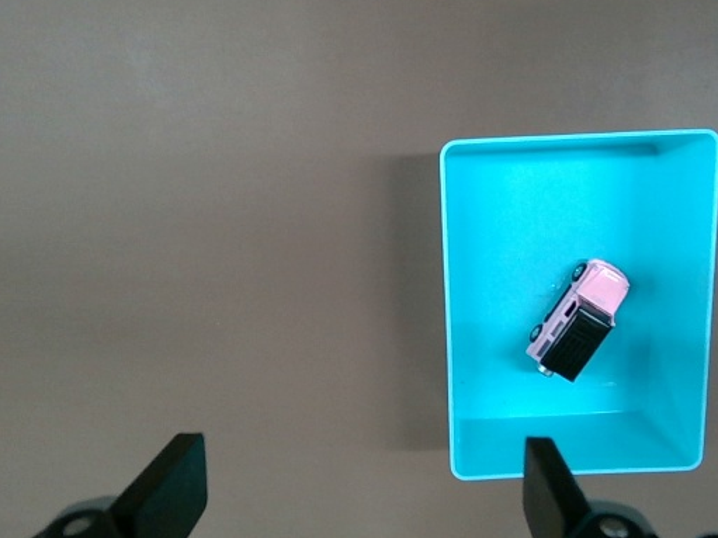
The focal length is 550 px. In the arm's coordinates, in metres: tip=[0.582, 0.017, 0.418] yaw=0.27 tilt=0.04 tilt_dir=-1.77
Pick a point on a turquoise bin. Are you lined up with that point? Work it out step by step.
Turquoise bin: pixel (533, 205)
Where the gripper would land: (400, 245)
Offset right in the picture ≈ 0.141 m
Offset up in the picture ≈ 0.041 m
Picture right, in the arm's axes = (cos(yaw), sin(yaw)) = (cos(0.27), sin(0.27)) = (0.964, 0.267)
Picture up, in the arm's axes = (-sin(yaw), cos(yaw)) = (-0.267, 0.964)
Move = offset right × picture right + offset up × picture up = 0.141 × (0.964, 0.267) + 0.041 × (-0.267, 0.964) = (0.125, 0.077) m
New position = tip + move = (0.582, 0.017) + (0.125, 0.077) = (0.707, 0.094) m
Distance to move = √(0.125² + 0.077²) = 0.147 m
Lined up (within 0.02 m)? 0.147 ≥ 0.02, so no
